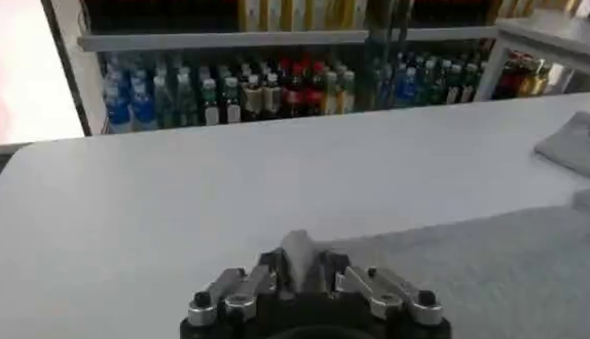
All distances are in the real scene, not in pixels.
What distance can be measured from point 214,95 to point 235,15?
0.813 feet

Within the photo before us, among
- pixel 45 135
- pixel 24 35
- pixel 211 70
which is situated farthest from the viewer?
pixel 45 135

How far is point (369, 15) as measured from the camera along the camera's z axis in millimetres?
1178

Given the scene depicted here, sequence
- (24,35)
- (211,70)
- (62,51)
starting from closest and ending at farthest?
(62,51)
(211,70)
(24,35)

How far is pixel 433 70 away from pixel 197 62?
0.898 m

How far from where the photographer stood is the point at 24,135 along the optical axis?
5.143ft

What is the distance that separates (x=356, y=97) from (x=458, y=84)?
411 millimetres

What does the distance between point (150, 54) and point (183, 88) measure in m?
0.137

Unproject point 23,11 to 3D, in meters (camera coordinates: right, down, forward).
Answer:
(-1.063, -0.616, 1.300)

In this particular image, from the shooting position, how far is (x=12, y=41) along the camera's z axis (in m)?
1.342

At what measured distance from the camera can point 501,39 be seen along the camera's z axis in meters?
1.177

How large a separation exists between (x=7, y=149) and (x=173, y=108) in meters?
1.032

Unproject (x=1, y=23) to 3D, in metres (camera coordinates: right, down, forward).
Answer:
(-1.150, -0.573, 1.300)

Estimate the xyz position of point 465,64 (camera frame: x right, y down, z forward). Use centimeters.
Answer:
(66.9, -41.4, 136.6)

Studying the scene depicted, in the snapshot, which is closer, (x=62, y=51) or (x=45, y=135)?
(x=62, y=51)

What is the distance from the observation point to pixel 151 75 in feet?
3.403

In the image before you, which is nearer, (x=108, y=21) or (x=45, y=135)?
(x=108, y=21)

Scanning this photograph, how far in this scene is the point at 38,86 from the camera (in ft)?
4.812

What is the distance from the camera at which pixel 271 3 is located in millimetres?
1036

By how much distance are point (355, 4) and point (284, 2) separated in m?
0.234

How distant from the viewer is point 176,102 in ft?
3.577

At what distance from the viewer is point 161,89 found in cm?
103.6

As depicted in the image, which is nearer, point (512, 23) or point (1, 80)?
point (512, 23)
